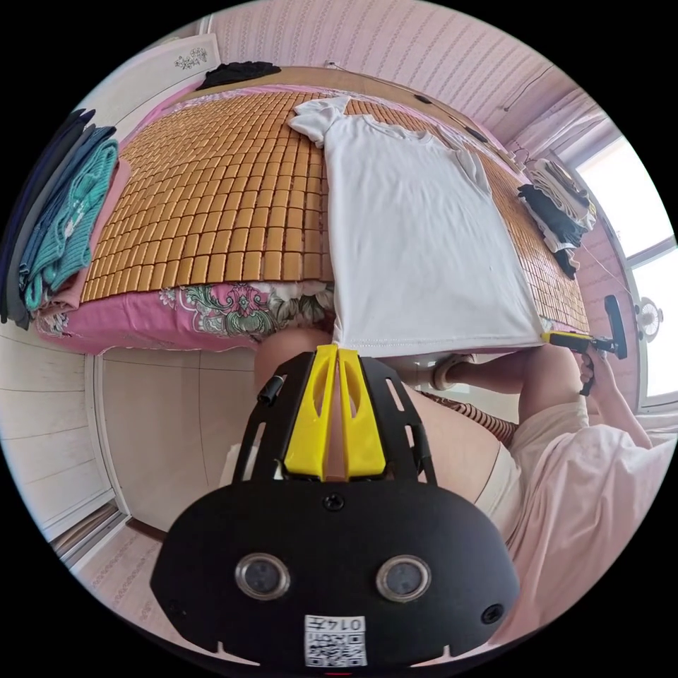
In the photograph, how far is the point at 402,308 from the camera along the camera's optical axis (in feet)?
0.932

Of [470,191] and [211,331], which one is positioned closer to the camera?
[211,331]

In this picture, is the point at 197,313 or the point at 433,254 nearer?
the point at 197,313

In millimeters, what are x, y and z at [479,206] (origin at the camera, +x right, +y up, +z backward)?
(381, 383, -383)

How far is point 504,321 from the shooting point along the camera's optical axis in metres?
0.349

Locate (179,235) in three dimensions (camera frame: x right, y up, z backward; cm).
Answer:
(-25.2, 17.3, -21.9)

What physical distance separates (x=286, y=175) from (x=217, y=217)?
5.74 inches

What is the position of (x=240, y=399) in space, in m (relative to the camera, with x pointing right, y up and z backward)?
(-0.399, -0.210, -0.720)

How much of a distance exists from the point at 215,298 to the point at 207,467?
2.687 ft

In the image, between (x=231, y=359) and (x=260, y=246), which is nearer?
(x=260, y=246)

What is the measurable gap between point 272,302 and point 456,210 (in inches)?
17.80

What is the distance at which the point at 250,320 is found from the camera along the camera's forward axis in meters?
0.257

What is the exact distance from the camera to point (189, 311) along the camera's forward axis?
0.765 ft

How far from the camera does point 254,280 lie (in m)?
0.237

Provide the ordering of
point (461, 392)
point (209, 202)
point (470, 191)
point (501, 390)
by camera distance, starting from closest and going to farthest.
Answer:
point (209, 202), point (470, 191), point (501, 390), point (461, 392)

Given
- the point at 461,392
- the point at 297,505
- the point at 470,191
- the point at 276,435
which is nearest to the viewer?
the point at 297,505

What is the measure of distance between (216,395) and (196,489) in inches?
19.06

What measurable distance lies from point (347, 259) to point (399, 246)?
0.098 metres

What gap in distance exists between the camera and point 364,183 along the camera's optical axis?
0.301 meters

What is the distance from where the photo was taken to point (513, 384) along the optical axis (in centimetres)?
54.5

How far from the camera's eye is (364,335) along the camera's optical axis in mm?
270

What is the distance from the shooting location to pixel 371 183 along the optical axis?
1.004ft

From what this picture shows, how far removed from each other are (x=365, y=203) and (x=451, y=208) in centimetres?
22.7
